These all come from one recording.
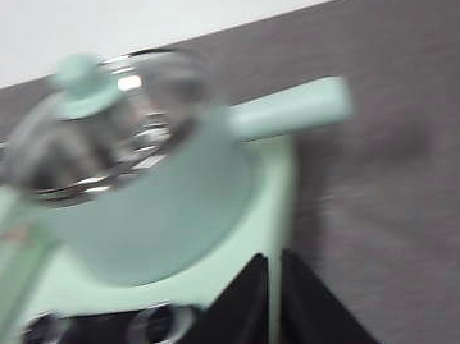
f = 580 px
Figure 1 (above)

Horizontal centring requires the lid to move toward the right.
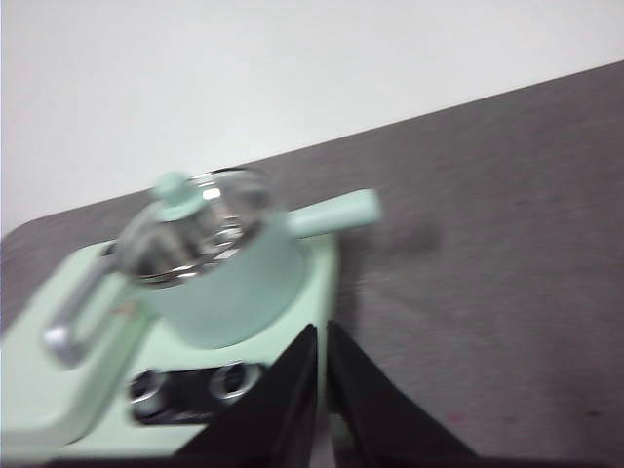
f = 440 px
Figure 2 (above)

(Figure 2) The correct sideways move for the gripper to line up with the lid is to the left.
